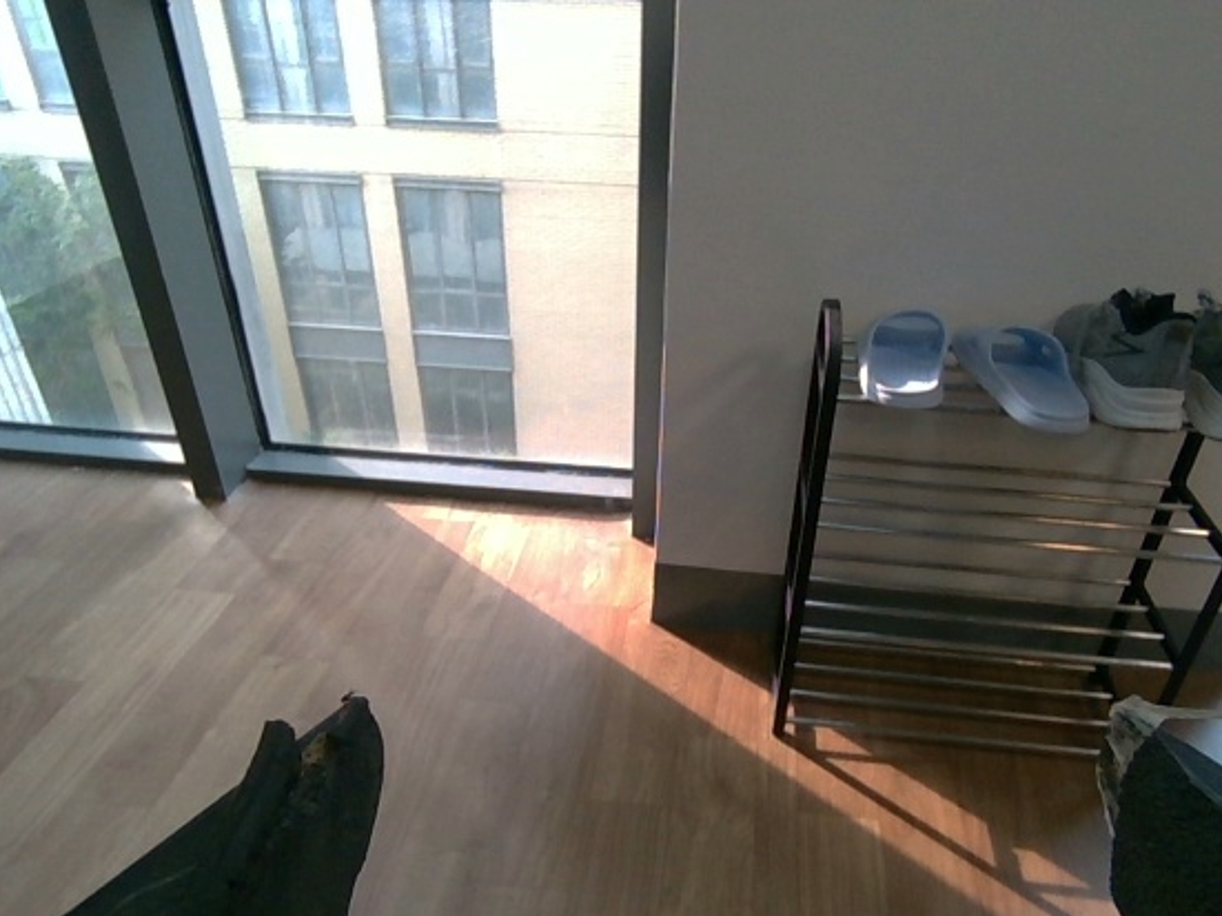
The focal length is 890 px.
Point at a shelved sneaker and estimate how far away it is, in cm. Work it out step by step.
Position in the image: (1125, 342)
Edges: (1065, 349), (1190, 365)
Size in the image = √((1190 − 1065)² + (365 − 349)²) = 126 px
True size ≈ 12.7 cm
Distance from the camera = focal length × true size ÷ size in the image = 890 × 12.7 ÷ 126 = 89.7 cm
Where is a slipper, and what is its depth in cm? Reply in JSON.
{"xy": [1021, 364], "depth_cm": 93.0}
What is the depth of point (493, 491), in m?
1.636
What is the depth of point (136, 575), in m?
1.426
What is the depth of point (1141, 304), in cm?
90.9
